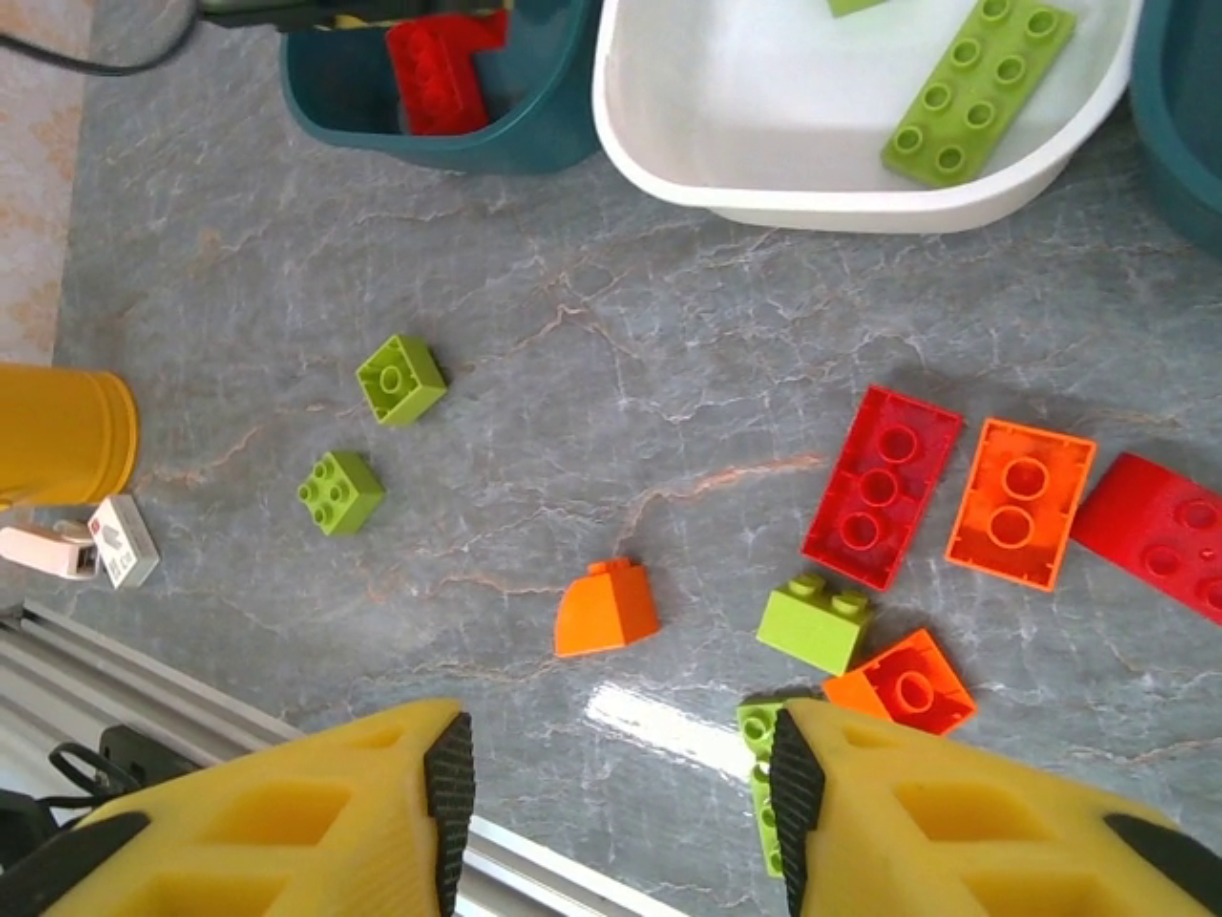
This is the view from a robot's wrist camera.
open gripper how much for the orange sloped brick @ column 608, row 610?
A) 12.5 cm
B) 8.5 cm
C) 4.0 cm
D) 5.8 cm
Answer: C
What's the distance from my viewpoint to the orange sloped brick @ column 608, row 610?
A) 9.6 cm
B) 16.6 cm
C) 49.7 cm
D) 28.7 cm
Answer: D
